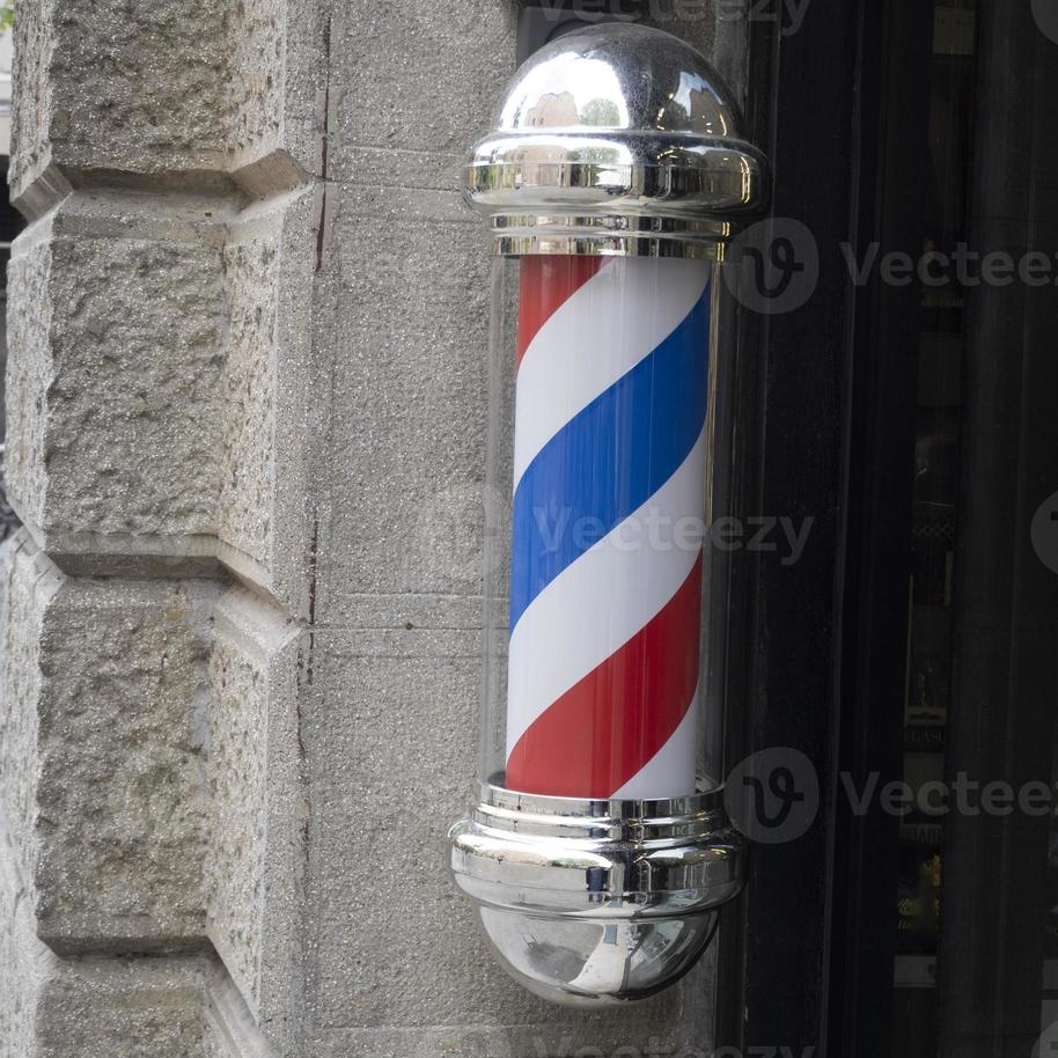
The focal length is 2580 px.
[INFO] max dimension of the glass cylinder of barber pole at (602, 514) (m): 0.70
